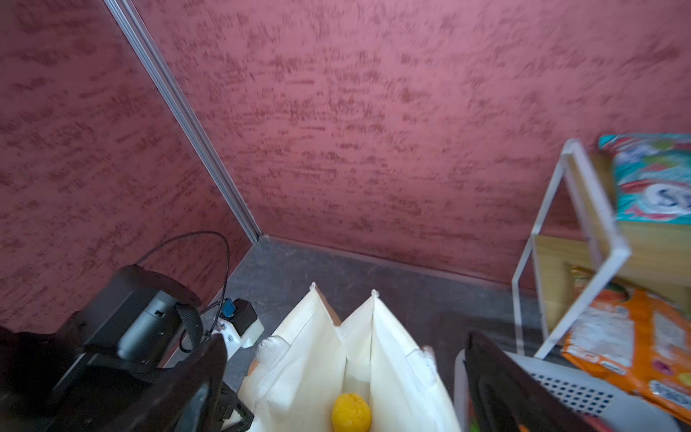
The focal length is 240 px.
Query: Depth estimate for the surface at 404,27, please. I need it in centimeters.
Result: approx. 34.4 centimeters
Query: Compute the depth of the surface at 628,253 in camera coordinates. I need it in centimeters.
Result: approx. 22.8 centimeters
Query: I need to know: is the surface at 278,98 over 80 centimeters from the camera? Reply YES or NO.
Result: NO
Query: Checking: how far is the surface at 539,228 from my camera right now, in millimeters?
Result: approx. 473 millimeters
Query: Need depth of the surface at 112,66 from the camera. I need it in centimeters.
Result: approx. 49.2 centimeters
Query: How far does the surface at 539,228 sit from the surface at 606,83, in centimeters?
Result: approx. 25.4 centimeters
